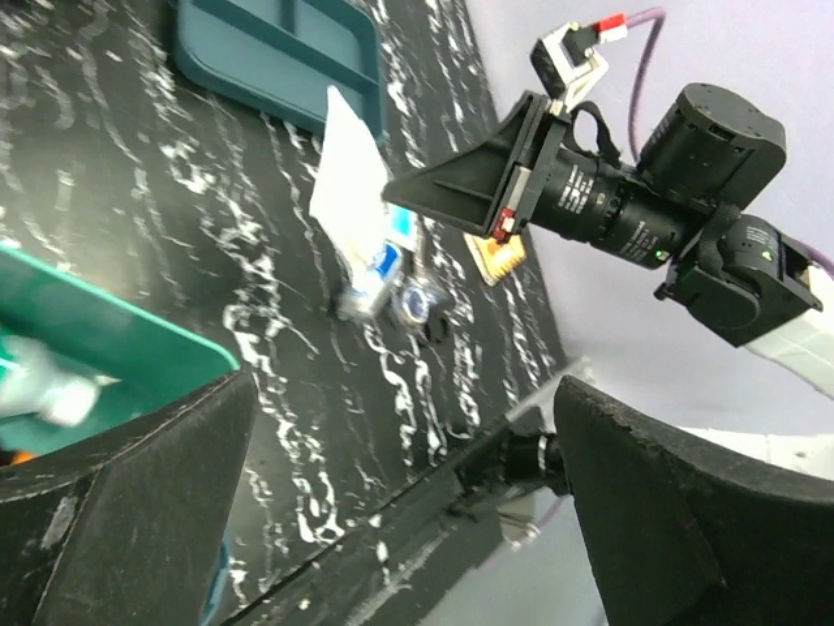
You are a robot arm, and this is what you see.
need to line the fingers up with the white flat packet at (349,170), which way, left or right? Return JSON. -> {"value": "left"}
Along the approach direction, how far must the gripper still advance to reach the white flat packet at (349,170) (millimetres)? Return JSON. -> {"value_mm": 193}
